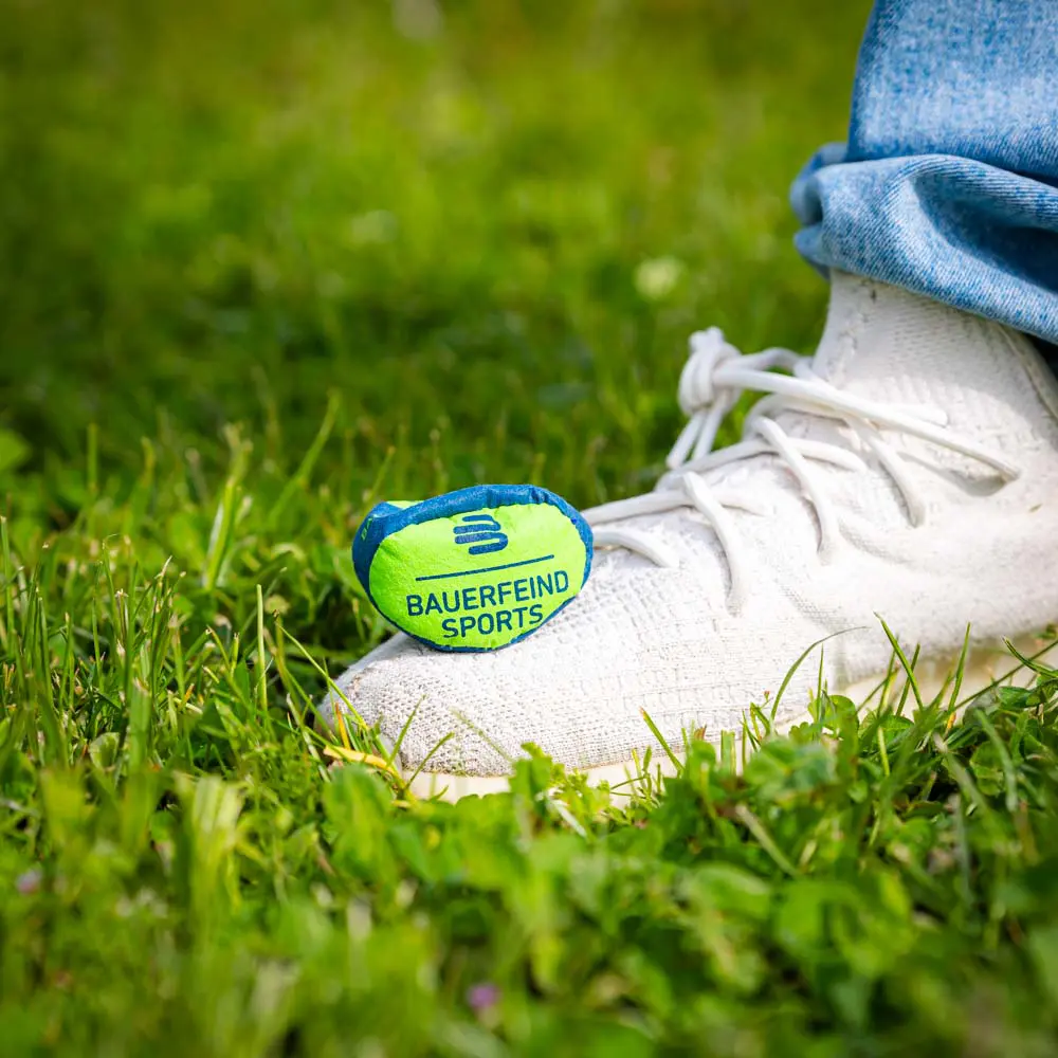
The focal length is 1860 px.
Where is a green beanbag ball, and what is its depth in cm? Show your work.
Position in the image: (473, 563)
Opposite edges: (357, 576), (589, 552)
Size in the image = sqrt((589 - 357)**2 + (576 - 552)**2) = 233 px
Physical size ~ 6.2 cm
Distance = focal length * physical size / size in the image = 1860 * 6.2 / 233 = 49.5 cm
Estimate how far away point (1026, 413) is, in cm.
52.6
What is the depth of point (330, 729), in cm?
48.4
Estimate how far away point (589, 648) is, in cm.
49.2
